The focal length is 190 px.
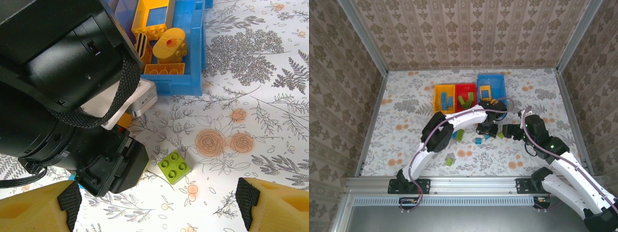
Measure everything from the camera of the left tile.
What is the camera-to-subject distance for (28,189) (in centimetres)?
30.9

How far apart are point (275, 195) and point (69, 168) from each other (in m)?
0.16

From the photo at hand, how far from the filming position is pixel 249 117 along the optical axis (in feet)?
0.84

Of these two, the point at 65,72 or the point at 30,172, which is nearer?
the point at 65,72

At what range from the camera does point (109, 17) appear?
88 millimetres

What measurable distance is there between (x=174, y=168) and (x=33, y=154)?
0.16 metres

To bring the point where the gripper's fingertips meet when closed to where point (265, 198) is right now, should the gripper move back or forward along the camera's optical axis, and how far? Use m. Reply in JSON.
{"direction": "back", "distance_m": 0.022}

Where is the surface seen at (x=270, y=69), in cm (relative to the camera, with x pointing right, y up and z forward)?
(16.9, 6.9, 27.4)

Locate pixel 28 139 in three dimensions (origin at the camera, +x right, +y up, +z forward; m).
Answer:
(-0.084, -0.016, 0.123)

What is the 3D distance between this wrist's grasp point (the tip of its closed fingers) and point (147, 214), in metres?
0.18

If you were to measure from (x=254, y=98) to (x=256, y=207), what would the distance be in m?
0.22

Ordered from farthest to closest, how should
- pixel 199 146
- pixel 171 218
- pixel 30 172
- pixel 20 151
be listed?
pixel 199 146 → pixel 171 218 → pixel 30 172 → pixel 20 151

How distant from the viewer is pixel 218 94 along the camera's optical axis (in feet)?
0.92

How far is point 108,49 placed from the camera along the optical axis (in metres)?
0.10

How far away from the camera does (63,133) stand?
0.14 metres

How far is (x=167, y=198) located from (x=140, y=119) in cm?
12.3

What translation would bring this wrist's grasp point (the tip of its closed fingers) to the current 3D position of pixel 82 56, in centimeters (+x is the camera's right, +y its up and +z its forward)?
(-3.8, 6.6, 0.2)

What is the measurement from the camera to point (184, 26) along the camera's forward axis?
34.7 cm

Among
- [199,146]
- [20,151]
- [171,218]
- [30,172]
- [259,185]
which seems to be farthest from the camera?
[199,146]

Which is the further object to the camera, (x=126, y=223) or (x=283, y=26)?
(x=283, y=26)

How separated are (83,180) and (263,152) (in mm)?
212

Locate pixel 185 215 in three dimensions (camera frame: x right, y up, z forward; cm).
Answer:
(3.7, -12.4, 23.3)

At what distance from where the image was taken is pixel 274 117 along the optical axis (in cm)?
24.7

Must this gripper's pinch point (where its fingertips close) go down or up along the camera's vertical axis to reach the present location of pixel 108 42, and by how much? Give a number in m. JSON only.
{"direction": "up", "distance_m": 0.072}

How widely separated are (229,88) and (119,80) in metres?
0.21

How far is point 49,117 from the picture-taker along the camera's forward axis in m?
0.13

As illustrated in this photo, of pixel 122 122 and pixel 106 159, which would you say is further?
pixel 122 122
